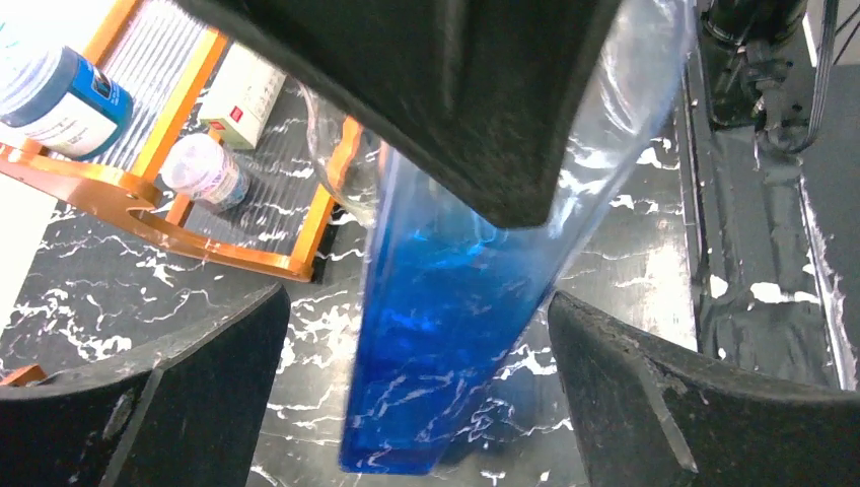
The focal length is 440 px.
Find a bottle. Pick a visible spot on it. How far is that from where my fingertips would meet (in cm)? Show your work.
Where the fingertips would meet: pixel (415, 300), depth ≈ 14.9 cm
Bottle: pixel (64, 103), depth ≈ 27.3 cm
Forward = object depth - fingertip depth = 27.3 - 14.9 = 12.4 cm
Right of the fingertips ≈ -22.3 cm
Down from the fingertips ≈ -10.8 cm
Distance = √(forward² + right² + down²) = √(12.4² + (-22.3)² + (-10.8)²) = 27.7 cm
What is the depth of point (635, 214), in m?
0.336
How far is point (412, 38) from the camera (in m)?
0.070
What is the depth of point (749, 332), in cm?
28.7
